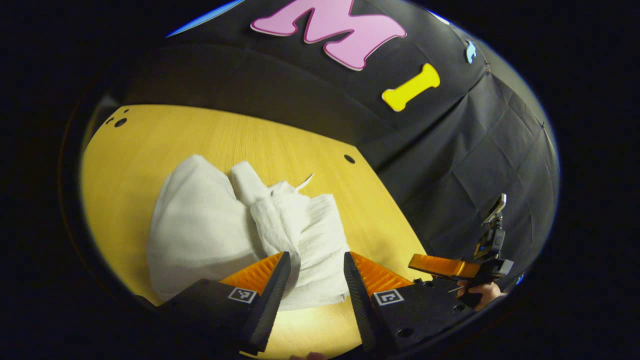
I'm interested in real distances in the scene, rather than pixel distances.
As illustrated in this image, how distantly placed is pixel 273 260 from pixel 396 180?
0.858 m

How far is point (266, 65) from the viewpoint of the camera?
292mm

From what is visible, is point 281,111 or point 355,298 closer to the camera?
point 355,298

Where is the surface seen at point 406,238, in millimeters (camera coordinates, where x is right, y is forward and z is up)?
(297, 459, -214)

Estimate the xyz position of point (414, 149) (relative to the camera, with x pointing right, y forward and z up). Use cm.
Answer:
(49.5, 71.8, 19.8)

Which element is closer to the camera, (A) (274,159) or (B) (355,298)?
(B) (355,298)

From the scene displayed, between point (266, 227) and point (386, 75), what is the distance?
58.4cm

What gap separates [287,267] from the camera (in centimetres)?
12.1

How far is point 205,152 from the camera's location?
0.902 ft

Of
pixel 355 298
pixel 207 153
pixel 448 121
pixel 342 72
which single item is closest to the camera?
pixel 355 298

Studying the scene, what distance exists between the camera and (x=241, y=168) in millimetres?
232

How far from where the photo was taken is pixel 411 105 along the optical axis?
52.3 centimetres

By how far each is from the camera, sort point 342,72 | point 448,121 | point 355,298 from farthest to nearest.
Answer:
1. point 448,121
2. point 342,72
3. point 355,298

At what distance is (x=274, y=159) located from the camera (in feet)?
1.252

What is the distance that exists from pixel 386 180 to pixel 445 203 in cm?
37.9

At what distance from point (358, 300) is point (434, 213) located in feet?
2.826

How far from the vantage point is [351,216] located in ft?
1.261

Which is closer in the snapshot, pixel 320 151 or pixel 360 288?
pixel 360 288

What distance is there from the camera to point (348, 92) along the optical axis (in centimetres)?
44.1

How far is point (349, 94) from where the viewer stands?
45.0cm

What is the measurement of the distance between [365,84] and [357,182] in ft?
1.259

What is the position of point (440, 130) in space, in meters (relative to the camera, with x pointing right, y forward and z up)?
(0.612, 0.597, 0.303)

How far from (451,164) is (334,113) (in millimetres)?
636
